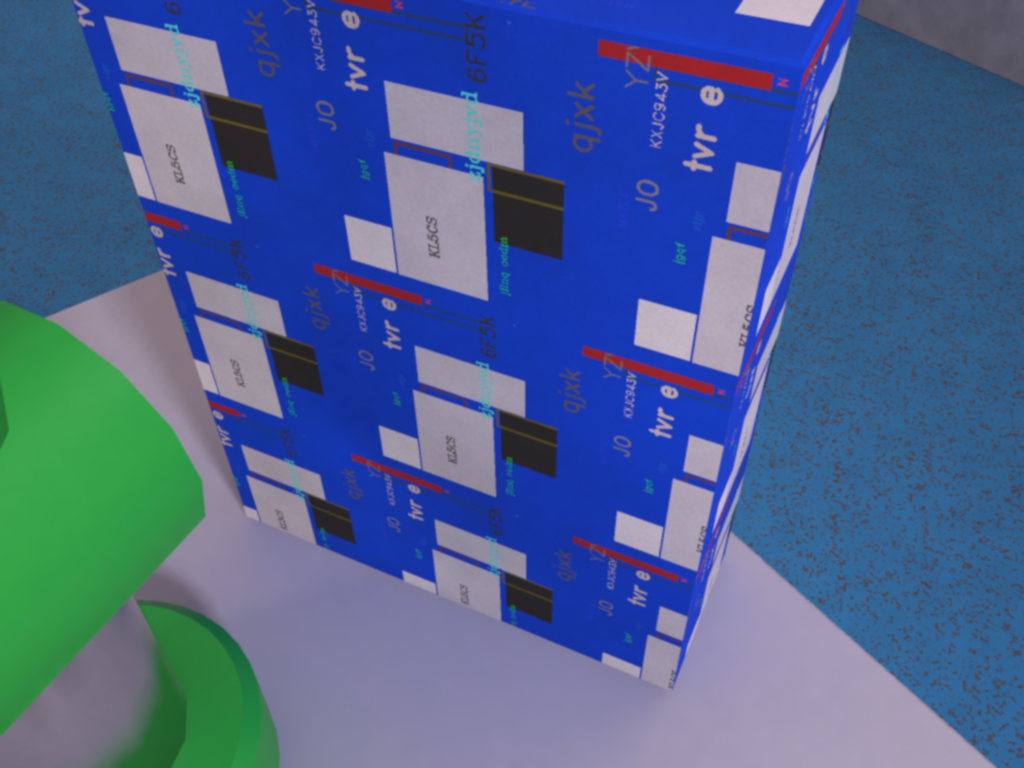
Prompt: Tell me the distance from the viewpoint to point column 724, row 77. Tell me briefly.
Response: The depth at point column 724, row 77 is 16.0 cm.

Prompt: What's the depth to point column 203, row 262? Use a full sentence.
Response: The distance between the lens and point column 203, row 262 is 25.7 cm.

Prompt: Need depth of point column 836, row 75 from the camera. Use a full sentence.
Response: Along the camera's viewing axis, point column 836, row 75 is 20.0 cm out.

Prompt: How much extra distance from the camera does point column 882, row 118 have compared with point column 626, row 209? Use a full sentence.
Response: The extra depth of point column 882, row 118 over point column 626, row 209 is 156.7 cm.

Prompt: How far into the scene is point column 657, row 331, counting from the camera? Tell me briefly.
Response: The depth of point column 657, row 331 is 20.3 cm.

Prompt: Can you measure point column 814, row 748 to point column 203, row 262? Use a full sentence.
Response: The estimated distance from point column 203, row 262 to point column 814, row 748 is 22.0 cm.

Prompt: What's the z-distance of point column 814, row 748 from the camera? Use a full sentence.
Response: Relative to the camera, point column 814, row 748 sits at a depth of 28.4 cm.

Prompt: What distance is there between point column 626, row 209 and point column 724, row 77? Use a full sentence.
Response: The real-world distance between point column 626, row 209 and point column 724, row 77 is approximately 3.4 cm.

